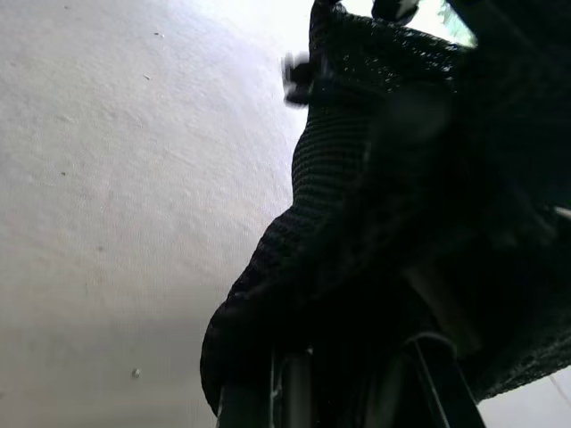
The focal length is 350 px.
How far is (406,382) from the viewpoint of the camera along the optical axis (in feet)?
0.19

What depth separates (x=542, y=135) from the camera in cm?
5.2

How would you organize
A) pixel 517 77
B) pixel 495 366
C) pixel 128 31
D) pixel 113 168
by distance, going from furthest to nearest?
pixel 128 31 > pixel 113 168 > pixel 495 366 > pixel 517 77

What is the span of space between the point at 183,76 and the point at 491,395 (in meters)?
0.21

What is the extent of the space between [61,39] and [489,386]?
229 mm

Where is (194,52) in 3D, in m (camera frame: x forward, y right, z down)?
(0.228, -0.057, -0.105)

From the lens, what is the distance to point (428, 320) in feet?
0.21

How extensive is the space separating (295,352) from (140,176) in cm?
11.2

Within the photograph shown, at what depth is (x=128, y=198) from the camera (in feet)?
0.46

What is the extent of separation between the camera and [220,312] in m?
0.07

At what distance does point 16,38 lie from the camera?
167 mm

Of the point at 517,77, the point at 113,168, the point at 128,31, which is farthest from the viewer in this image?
the point at 128,31

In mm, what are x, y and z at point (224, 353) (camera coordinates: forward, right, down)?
(62, -10, 25)

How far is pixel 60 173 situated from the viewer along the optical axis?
0.13m

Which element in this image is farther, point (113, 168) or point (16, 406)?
point (113, 168)

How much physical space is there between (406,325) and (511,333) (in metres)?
0.03

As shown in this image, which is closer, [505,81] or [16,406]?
[505,81]

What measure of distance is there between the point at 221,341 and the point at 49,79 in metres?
0.16

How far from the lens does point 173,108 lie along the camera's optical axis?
7.26 inches

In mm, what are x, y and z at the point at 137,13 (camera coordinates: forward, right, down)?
(229, -95, -131)

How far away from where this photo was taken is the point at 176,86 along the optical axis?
19.8cm

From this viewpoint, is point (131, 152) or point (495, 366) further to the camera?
point (131, 152)
